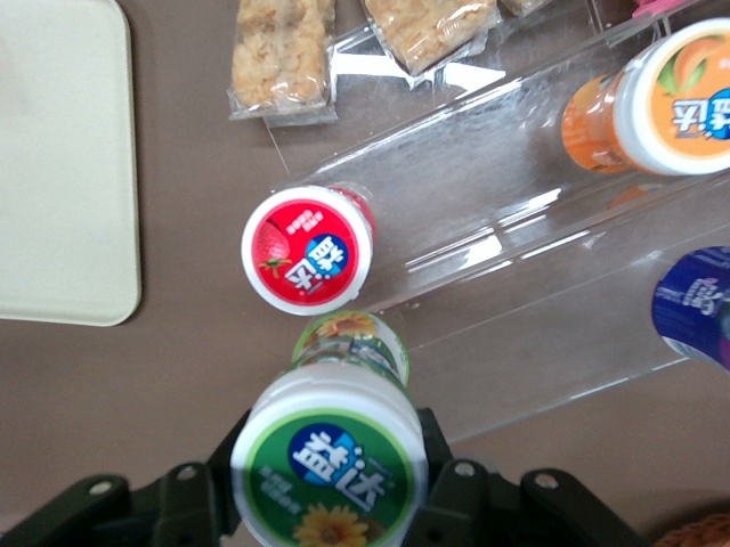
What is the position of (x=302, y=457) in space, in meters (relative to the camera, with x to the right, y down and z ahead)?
(-0.018, 0.049, 0.116)

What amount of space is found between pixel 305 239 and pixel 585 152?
0.149 m

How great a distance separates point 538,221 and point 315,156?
176 mm

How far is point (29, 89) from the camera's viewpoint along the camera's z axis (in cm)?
34.4

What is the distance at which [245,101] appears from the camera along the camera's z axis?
0.284m

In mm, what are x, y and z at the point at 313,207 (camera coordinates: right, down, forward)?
(-23, -27, 178)

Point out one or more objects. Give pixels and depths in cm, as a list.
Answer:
- red-lidded bottle (309, 252): 18.1 cm

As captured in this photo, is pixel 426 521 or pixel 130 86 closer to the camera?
pixel 426 521

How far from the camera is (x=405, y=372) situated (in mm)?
191

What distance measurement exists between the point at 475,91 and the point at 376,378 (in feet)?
0.858

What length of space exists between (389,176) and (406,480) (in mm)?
252

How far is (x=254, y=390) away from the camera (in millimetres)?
379

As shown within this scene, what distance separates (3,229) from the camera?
1.207ft

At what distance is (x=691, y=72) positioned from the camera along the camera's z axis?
0.158 m

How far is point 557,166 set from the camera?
1.051ft

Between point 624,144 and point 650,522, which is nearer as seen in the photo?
point 624,144

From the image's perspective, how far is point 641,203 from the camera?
10.18 inches
